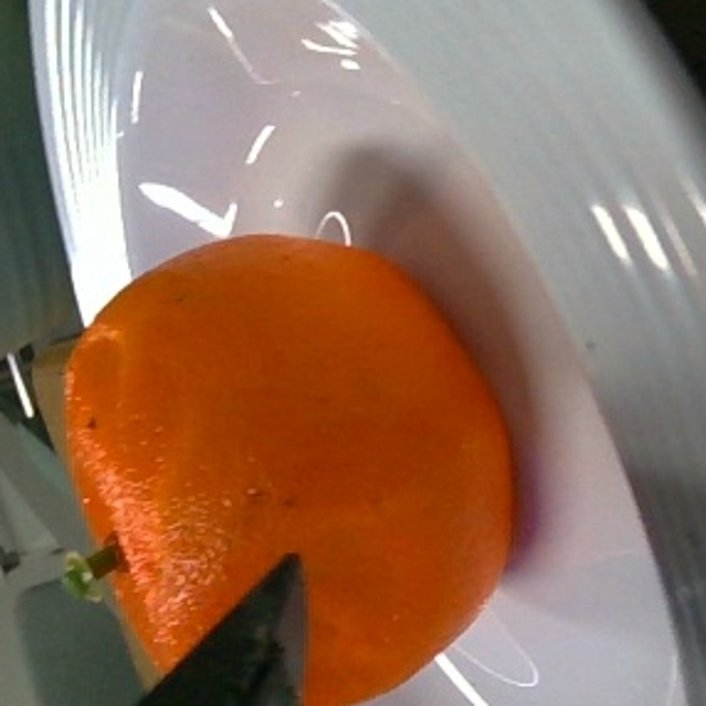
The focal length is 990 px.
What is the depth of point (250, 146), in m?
0.174
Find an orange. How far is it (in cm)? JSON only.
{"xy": [275, 398], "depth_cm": 12.5}
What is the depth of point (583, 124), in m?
0.068
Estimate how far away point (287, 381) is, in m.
0.126
